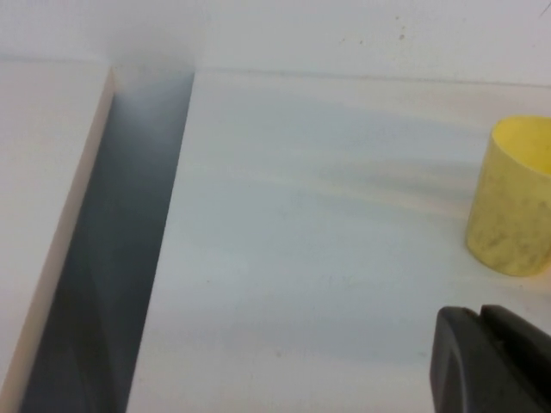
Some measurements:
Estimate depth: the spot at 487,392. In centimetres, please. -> Depth: 7.7 centimetres.
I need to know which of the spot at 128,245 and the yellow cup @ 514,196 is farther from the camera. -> The spot at 128,245, it's more distant.
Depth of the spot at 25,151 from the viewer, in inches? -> Its depth is about 16.6 inches.
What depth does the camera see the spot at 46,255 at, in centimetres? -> It's roughly 33.8 centimetres from the lens.
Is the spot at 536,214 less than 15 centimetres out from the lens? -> No
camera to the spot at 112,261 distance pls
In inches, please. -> Close to 28.4 inches.
